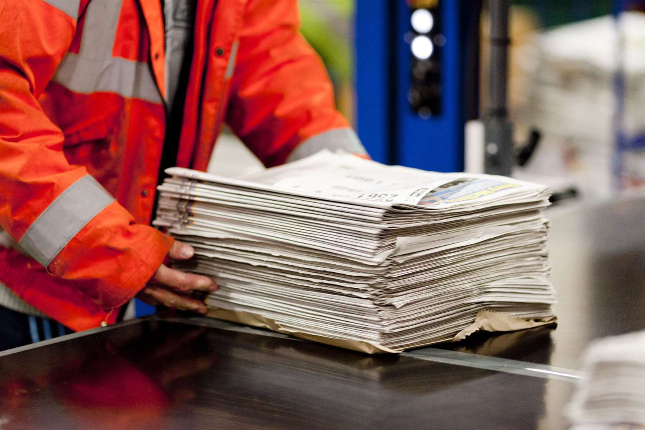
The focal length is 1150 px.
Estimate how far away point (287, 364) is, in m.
1.145
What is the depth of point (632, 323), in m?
1.245
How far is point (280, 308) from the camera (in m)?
1.225
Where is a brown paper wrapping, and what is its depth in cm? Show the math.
Location: (374, 348)
Opposite edges: (209, 315), (552, 323)
Apparent size = √((552 − 209)² + (323 − 315)²) = 343 px
True size ≈ 37.0 cm
Distance = focal length × true size ÷ apparent size = 1150 × 37.0 ÷ 343 = 124.1 cm
